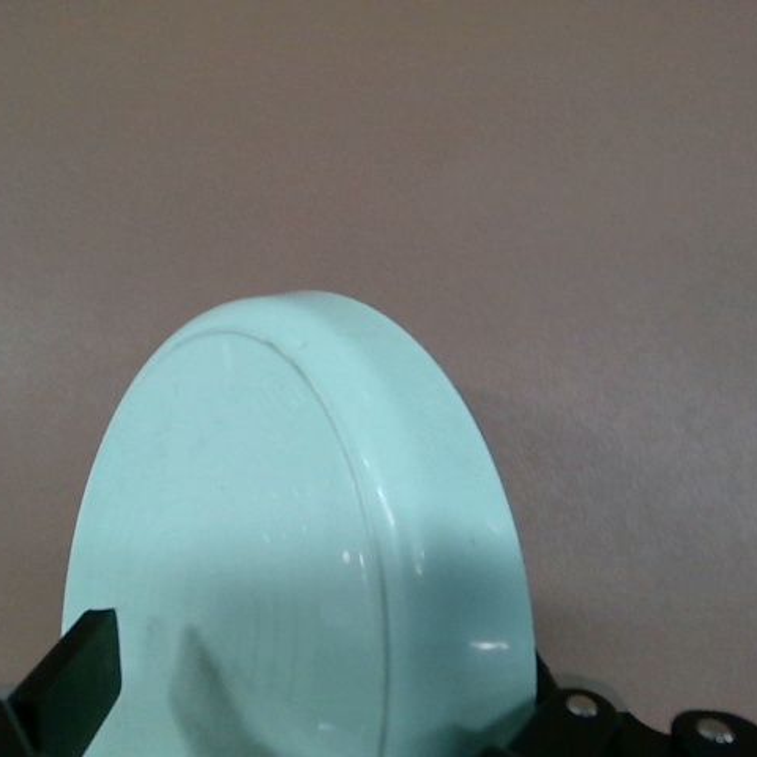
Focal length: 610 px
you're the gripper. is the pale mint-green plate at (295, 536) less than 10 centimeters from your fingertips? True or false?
True.

